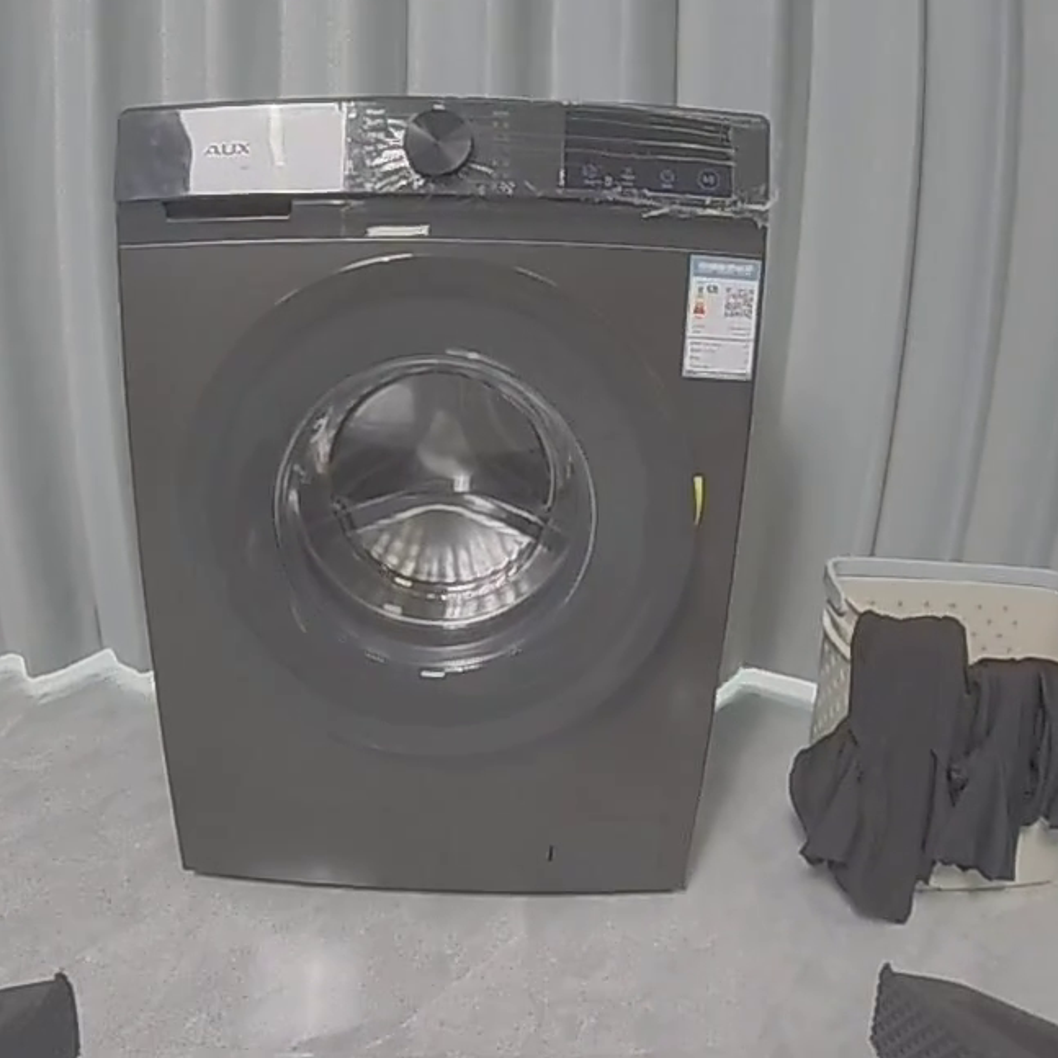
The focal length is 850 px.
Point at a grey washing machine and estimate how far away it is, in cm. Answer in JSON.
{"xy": [430, 350], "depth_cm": 75.3}
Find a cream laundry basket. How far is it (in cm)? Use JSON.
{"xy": [1019, 612], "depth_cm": 104.9}
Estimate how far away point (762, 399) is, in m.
1.311
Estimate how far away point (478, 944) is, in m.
0.888
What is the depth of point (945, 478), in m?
1.324
